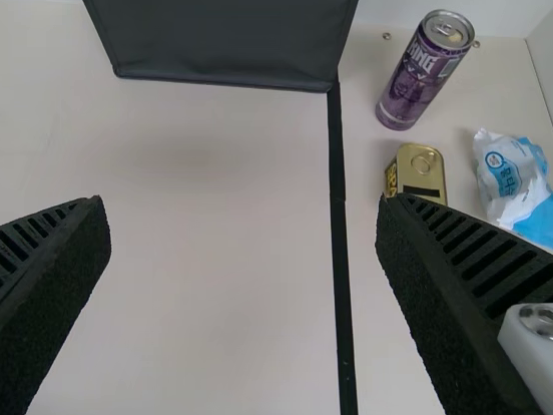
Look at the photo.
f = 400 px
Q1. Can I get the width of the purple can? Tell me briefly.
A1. The purple can is roughly 5.4 cm across.

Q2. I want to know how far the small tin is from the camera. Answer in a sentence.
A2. The small tin lies at roughly 44.7 cm from the camera.

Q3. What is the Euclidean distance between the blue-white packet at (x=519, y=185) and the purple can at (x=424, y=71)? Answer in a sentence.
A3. The vector from the blue-white packet to the purple can has a length of 16.8 cm.

